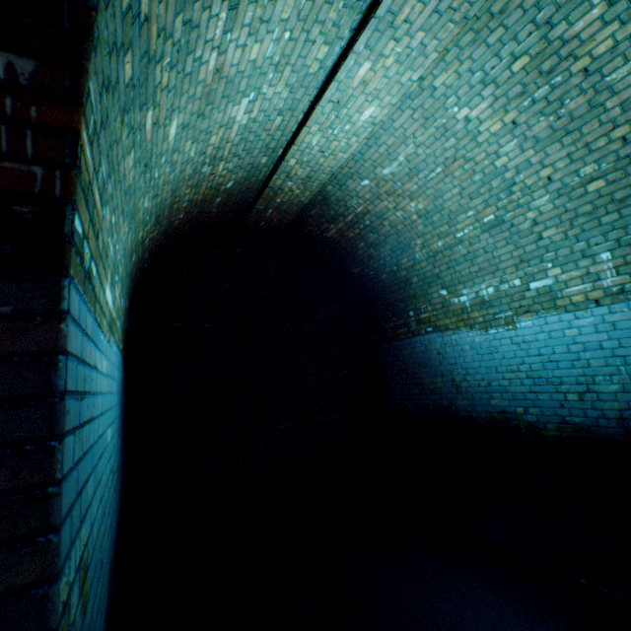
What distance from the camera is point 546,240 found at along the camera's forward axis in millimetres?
3793

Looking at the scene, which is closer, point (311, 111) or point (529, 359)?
point (311, 111)

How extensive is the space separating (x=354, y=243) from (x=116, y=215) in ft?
15.6

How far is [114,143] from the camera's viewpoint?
4.57 feet

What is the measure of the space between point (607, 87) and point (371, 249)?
3560 mm

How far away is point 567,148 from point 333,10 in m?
2.71

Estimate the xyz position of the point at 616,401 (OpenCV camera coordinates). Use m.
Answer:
(3.21, 0.92, 3.36)

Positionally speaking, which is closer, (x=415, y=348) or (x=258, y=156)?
(x=258, y=156)

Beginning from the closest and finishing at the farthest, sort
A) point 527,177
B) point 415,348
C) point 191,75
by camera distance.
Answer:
1. point 191,75
2. point 527,177
3. point 415,348

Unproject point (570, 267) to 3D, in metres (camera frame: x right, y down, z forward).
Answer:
(2.94, -0.55, 3.64)

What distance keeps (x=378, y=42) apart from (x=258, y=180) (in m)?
2.37

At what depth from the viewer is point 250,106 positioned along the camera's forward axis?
3.11 meters

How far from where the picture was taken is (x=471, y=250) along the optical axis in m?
4.57

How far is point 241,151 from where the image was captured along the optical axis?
377 centimetres

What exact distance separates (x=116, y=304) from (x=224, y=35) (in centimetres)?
195

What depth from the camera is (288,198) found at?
5.06m

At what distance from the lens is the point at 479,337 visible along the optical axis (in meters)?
4.67

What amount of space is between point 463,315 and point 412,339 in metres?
1.15

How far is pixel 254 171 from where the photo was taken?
438 centimetres

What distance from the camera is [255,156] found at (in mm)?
4039

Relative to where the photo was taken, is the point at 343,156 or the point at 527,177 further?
the point at 343,156

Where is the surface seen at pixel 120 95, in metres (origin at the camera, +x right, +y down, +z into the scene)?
(-0.81, -0.92, 1.32)

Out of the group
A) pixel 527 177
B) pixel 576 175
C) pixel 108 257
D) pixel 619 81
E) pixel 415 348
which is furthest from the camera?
pixel 415 348
